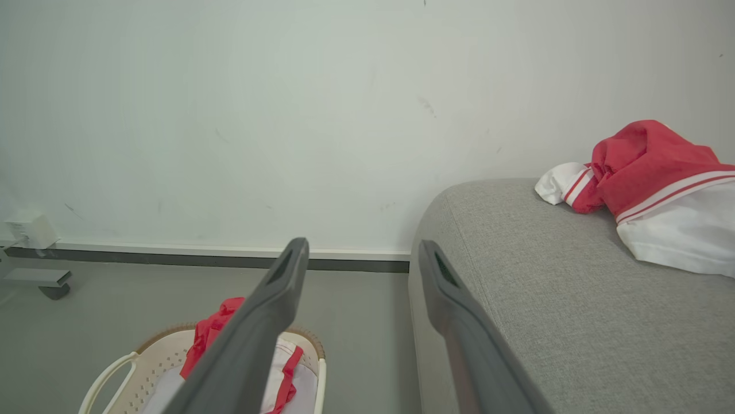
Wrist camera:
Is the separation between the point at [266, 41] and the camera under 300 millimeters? no
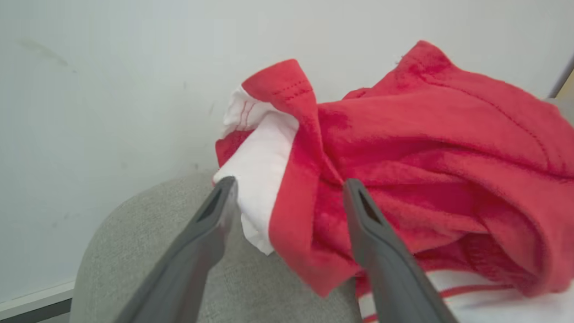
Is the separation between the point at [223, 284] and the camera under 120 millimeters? no
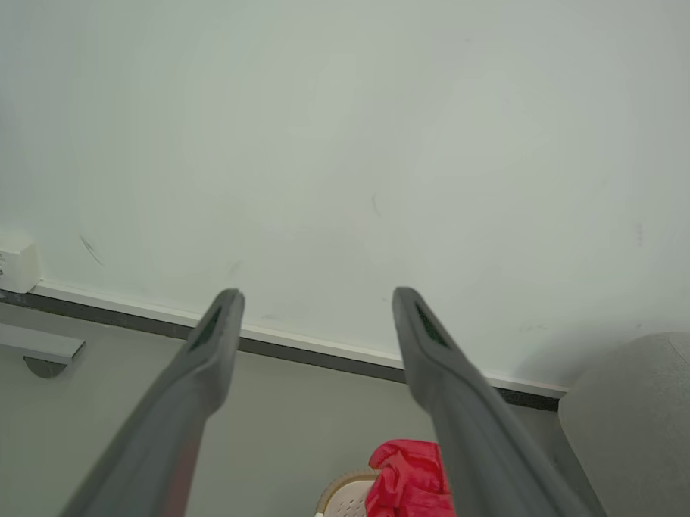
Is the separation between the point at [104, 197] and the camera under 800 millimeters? yes
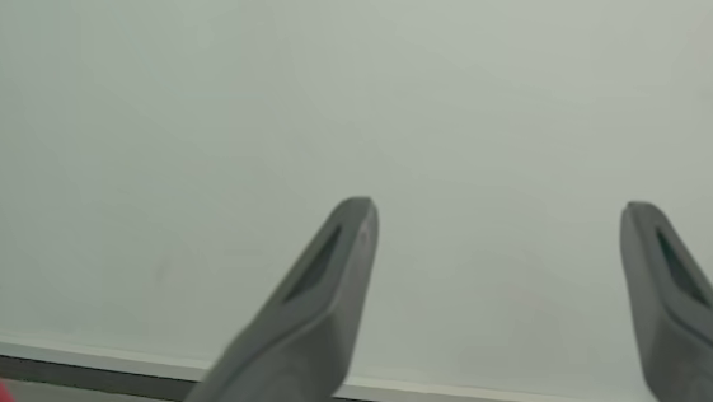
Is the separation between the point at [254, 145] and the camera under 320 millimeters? no
